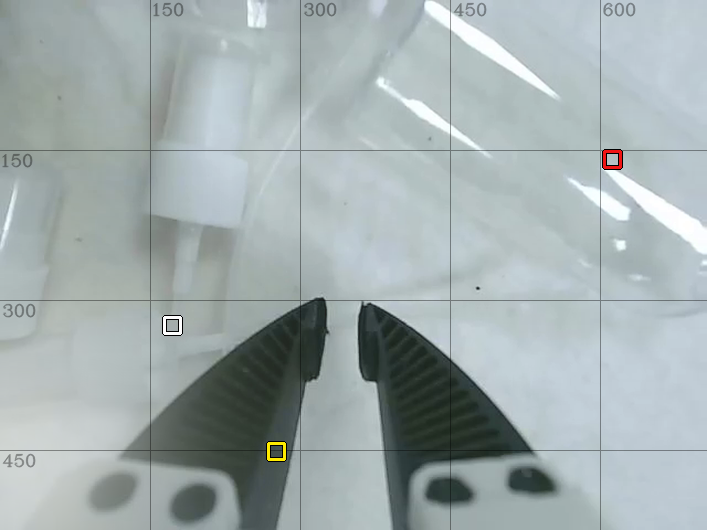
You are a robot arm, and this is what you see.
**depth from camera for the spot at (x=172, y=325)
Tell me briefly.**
The depth is 0.148 m.

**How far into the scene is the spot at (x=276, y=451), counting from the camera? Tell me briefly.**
0.095 m from the camera.

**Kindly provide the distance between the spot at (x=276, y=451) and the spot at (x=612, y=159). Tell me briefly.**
Estimated: 0.127 m.

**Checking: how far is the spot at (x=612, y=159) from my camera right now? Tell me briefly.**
Close to 0.151 m.

